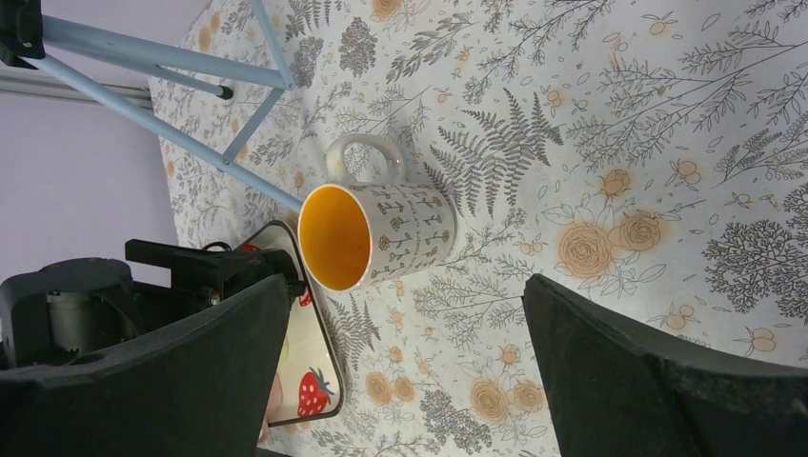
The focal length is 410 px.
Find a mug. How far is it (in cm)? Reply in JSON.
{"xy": [377, 228], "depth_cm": 30.4}
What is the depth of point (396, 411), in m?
0.466
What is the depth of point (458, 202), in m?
0.388
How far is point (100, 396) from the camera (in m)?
0.059
